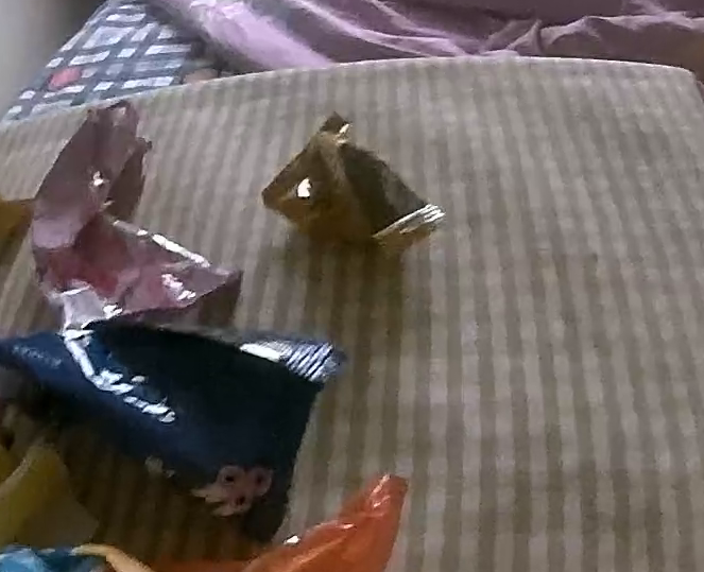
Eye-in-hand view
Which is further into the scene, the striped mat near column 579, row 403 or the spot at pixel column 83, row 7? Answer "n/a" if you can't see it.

The spot at pixel column 83, row 7 is the more distant one.

